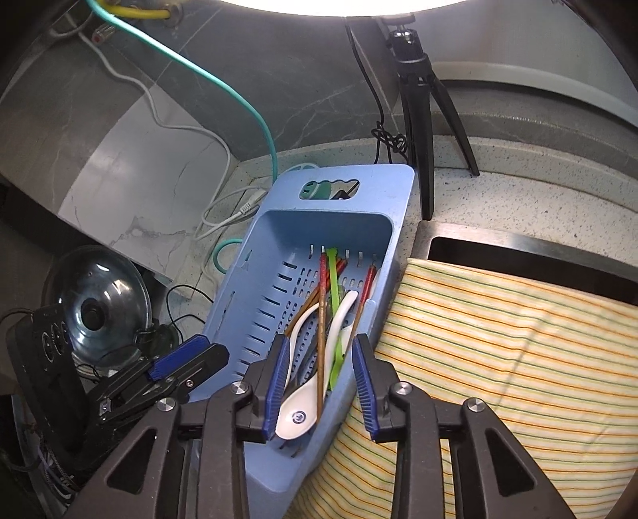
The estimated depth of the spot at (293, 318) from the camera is 11 in.
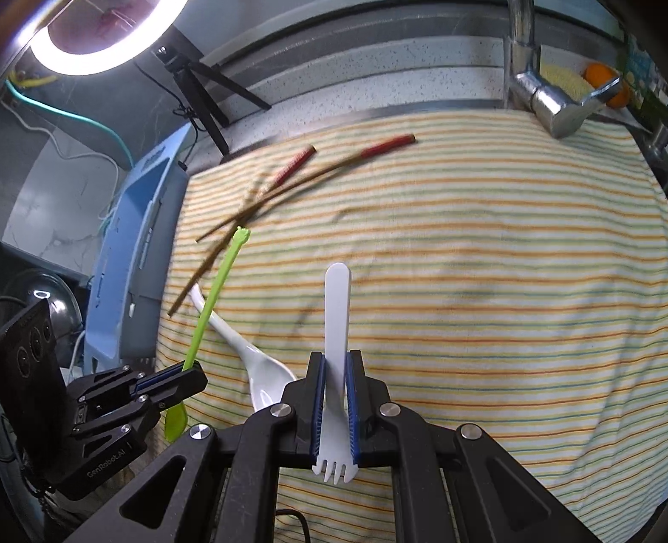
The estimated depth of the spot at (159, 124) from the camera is 15 in.
